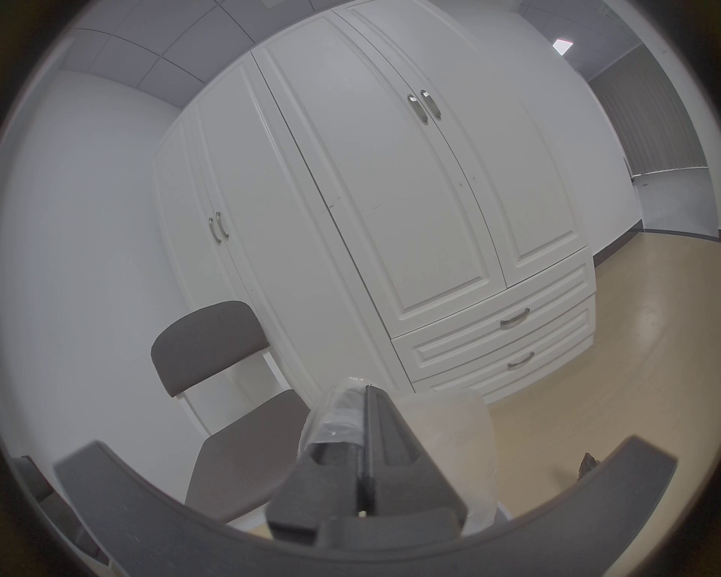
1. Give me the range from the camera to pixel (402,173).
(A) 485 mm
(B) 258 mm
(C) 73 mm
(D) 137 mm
(A)
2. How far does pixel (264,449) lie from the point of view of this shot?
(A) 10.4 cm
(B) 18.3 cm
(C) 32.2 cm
(C)
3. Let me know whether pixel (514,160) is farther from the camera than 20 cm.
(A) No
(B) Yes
(B)
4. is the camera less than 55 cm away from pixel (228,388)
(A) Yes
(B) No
(B)
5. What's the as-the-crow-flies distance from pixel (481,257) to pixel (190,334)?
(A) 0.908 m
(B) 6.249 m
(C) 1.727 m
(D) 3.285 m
(A)
